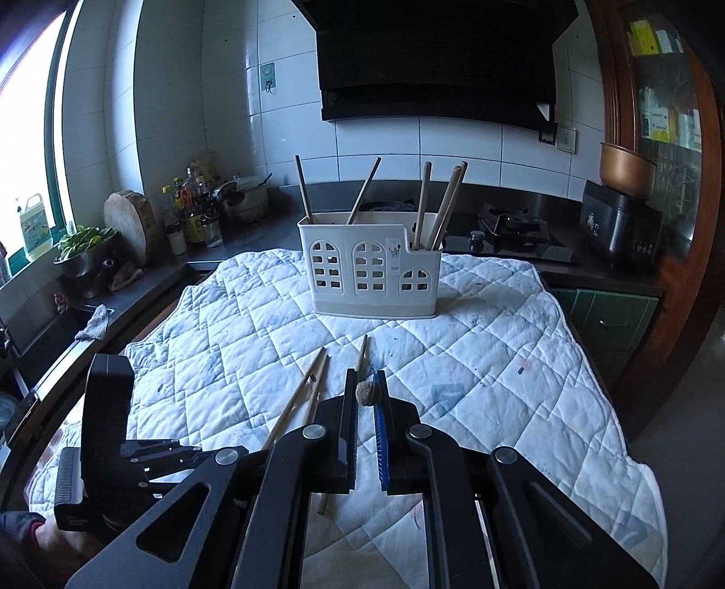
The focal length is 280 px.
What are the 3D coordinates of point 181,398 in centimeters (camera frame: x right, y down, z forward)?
(-23.1, 11.5, 29.1)

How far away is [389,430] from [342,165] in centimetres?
113.2

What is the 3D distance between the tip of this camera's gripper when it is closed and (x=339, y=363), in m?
0.21

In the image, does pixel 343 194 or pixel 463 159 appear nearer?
pixel 463 159

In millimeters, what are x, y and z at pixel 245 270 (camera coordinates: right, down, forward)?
(-264, -87, 595)

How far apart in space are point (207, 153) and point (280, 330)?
1.16 m

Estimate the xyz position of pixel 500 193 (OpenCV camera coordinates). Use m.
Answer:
(0.548, -0.454, 0.941)

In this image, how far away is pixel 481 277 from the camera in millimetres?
505

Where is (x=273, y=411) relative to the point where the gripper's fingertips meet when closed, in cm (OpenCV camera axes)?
(-9.6, 7.5, 15.0)

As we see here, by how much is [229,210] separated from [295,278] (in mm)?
646

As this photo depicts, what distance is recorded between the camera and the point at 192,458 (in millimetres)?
181

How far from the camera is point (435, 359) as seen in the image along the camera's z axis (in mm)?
334

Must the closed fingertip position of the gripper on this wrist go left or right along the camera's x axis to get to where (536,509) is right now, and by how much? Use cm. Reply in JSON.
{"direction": "right", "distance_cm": 4.4}

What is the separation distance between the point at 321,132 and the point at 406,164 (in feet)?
1.21

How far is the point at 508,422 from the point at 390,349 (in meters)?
0.17

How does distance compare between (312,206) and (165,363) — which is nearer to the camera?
(165,363)

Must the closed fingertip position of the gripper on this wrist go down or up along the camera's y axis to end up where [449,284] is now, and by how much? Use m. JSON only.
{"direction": "up", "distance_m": 0.079}

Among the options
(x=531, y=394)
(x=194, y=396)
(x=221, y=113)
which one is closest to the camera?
(x=531, y=394)

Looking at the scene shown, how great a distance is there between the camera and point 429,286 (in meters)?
0.38

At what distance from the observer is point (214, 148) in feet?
3.41

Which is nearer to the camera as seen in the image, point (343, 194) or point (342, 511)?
point (342, 511)

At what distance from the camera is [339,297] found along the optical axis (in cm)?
41.1

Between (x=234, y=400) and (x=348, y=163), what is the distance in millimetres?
1013

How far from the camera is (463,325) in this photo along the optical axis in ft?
1.27

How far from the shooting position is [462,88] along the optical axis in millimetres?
715

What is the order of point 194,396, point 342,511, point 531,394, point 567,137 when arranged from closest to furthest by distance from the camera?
point 342,511 < point 531,394 < point 194,396 < point 567,137

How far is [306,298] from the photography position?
1.555 ft
